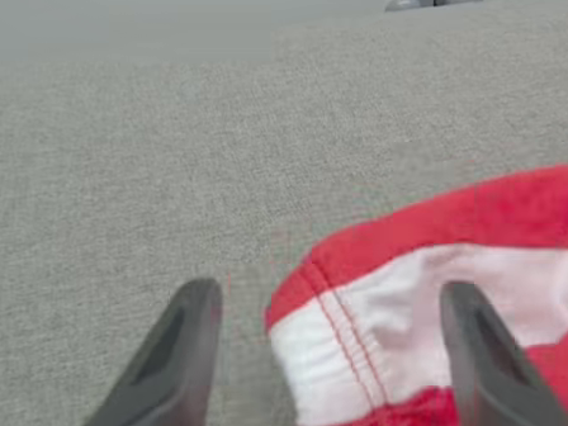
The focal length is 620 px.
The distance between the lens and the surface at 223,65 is 33 cm.
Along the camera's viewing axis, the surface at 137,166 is 26 cm out.
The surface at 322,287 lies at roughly 13 cm from the camera.
